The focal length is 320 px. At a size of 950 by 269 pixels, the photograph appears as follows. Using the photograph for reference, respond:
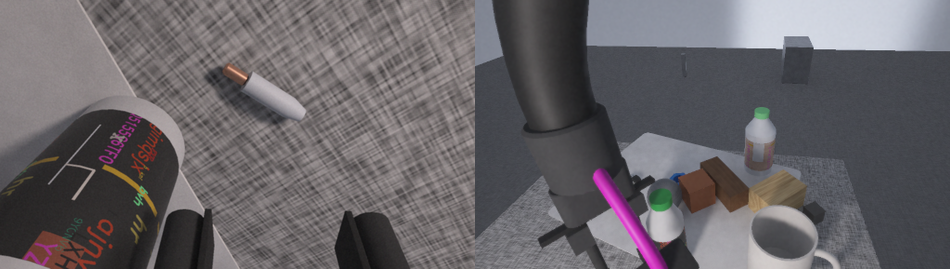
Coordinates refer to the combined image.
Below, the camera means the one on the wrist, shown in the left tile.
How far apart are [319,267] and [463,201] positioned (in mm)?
89

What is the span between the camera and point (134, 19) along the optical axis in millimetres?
133

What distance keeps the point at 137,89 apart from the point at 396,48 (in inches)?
4.46

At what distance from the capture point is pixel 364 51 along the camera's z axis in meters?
0.135

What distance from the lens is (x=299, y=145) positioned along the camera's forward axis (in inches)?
6.26

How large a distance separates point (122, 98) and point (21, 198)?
0.067 metres

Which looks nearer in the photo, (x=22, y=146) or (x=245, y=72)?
(x=245, y=72)

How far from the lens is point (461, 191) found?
0.168m

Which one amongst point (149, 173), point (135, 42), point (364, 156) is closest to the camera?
point (149, 173)

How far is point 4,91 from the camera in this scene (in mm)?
150

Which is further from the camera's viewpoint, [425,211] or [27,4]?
[425,211]

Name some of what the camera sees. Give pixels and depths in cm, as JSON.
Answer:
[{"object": "plug", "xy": [266, 93], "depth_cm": 13.6}]

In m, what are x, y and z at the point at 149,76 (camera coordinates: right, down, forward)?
(-0.039, -0.026, 0.145)

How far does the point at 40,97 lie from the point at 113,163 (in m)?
0.071

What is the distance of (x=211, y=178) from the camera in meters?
0.171

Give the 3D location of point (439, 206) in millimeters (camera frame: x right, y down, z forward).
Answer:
(108, 39, 174)

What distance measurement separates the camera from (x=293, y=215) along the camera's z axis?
0.182 meters

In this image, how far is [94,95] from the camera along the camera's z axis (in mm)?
149
